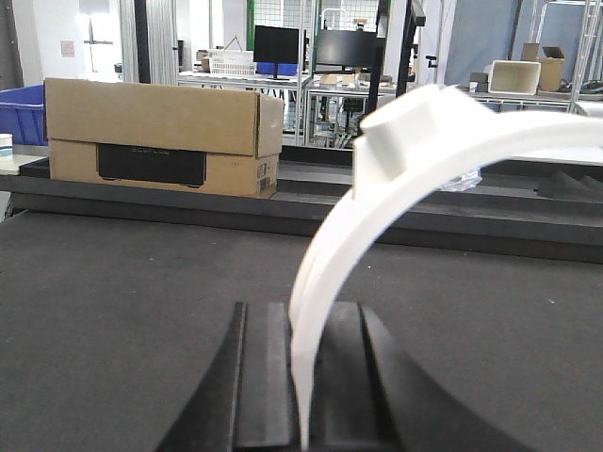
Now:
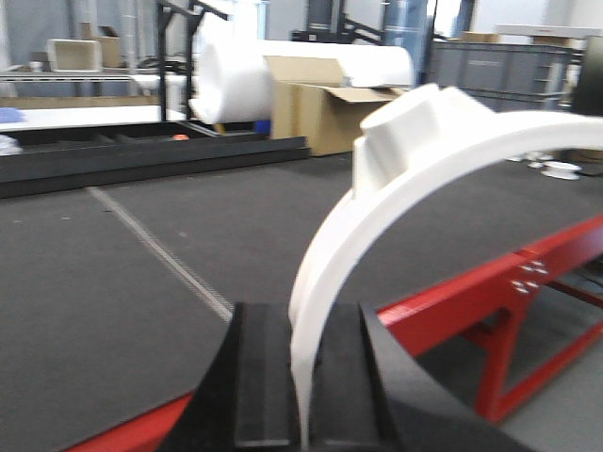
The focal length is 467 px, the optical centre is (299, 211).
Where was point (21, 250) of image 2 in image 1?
[213, 263]
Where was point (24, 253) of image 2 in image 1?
[216, 266]
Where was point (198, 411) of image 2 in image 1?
on the gripper
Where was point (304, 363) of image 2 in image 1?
moved
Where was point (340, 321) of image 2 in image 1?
on the gripper
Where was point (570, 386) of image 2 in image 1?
out of view
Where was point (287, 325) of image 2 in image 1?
on the gripper
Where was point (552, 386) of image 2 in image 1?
out of view
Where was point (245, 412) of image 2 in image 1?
on the gripper
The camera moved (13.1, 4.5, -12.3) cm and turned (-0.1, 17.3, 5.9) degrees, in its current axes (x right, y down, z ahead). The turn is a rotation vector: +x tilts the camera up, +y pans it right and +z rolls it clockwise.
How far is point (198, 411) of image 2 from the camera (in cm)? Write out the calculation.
Same point in image 1: it moves with the camera, so can't triangulate
Depth ~ 8.4 cm
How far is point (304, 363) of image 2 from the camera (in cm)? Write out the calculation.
Same point in image 1: it moved, so can't triangulate
Depth ~ 9.7 cm
